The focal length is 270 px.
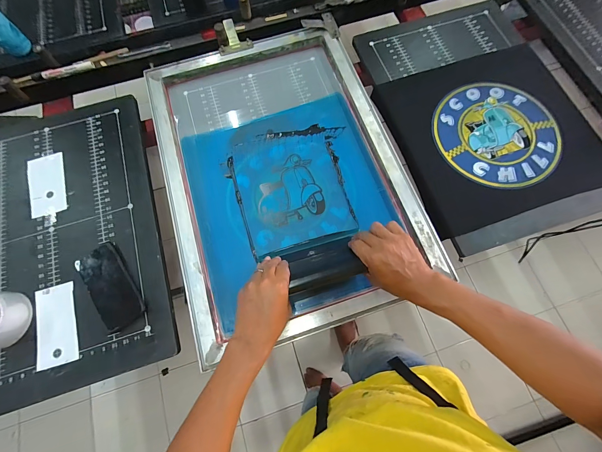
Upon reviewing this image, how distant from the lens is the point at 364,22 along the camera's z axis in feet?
5.507

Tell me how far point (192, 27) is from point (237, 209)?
51.8 centimetres

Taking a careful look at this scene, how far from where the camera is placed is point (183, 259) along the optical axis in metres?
0.507

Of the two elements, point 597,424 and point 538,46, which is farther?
point 538,46

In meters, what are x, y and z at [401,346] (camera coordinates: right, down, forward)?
(0.229, 0.276, 0.629)

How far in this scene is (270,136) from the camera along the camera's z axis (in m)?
0.619

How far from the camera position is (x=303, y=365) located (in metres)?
1.257

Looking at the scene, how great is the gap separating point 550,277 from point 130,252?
1.781m

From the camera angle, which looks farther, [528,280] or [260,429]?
[528,280]

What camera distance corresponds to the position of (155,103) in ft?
2.025

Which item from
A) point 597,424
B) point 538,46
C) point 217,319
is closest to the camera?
point 597,424

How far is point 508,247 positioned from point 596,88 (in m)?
0.854

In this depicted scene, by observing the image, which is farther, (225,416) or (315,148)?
(315,148)

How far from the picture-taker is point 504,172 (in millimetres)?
582

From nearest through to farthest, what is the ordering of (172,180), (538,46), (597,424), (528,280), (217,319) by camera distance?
(597,424) → (217,319) → (172,180) → (538,46) → (528,280)

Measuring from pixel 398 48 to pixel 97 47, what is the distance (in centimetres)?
75.4

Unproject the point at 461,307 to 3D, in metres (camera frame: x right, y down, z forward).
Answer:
(0.209, 0.105, 0.357)

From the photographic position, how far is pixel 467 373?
1.244 meters

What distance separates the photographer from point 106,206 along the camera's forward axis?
571 mm

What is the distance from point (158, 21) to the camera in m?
0.747

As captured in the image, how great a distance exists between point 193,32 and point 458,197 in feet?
2.492

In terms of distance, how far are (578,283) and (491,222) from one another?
1259mm

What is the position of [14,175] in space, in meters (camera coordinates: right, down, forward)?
(-0.630, -0.111, 0.604)
